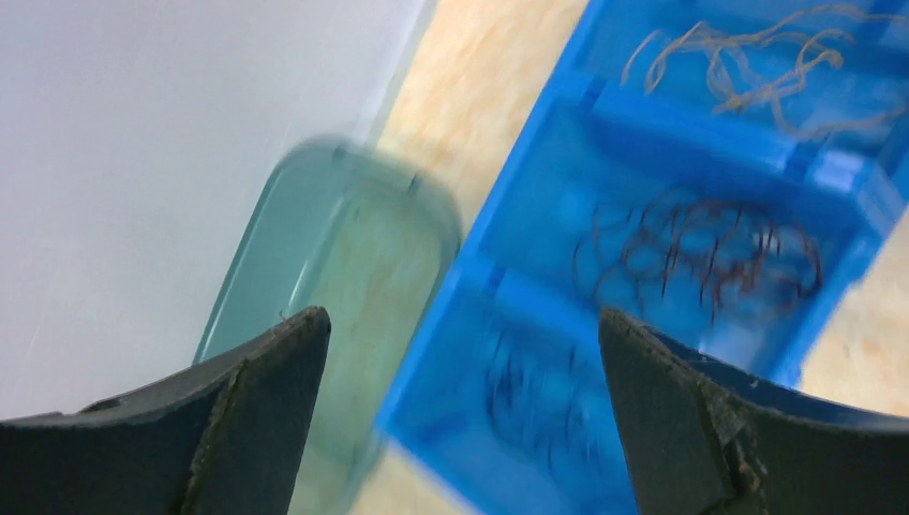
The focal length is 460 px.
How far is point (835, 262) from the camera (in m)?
0.305
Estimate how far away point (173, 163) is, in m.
0.404
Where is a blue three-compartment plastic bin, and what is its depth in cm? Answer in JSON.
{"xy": [496, 410], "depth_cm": 43.9}
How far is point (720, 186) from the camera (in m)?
0.340
